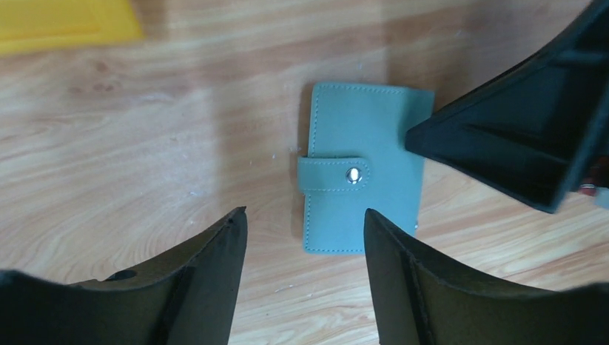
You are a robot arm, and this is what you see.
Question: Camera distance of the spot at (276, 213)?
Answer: 20.7 centimetres

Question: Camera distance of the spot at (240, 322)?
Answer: 21.9 centimetres

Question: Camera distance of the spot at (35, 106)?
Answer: 17.2 centimetres

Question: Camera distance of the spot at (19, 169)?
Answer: 17.7 centimetres

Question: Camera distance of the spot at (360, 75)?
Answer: 19.9 centimetres

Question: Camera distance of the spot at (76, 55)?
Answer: 17.0 centimetres

